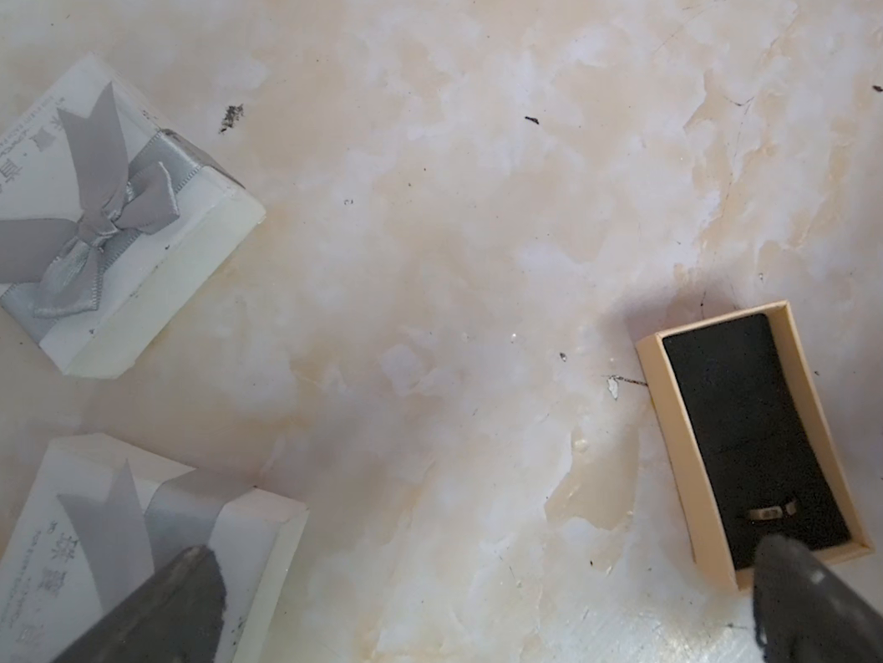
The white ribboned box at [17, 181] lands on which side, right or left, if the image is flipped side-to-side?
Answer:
Right
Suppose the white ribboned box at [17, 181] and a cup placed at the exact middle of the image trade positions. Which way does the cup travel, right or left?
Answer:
Left
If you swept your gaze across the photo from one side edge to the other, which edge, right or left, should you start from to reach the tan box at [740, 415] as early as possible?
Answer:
Right
